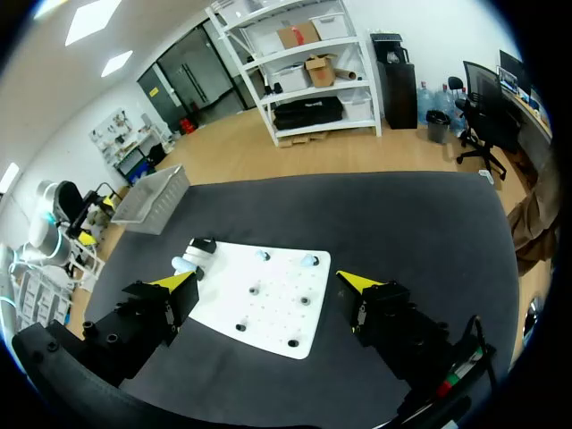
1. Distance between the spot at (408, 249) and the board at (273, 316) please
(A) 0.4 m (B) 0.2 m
B
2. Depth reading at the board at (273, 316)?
0.2 m
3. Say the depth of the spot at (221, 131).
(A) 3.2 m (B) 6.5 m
A
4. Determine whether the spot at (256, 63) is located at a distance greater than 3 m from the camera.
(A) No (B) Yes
A
